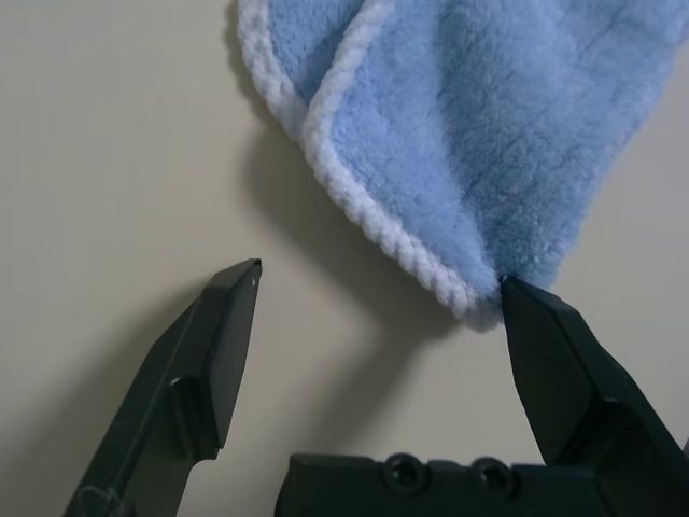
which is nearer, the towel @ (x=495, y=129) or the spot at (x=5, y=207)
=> spot at (x=5, y=207)
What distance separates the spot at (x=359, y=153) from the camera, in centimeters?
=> 12.6
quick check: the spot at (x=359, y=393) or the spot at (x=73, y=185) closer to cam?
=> spot at (x=73, y=185)
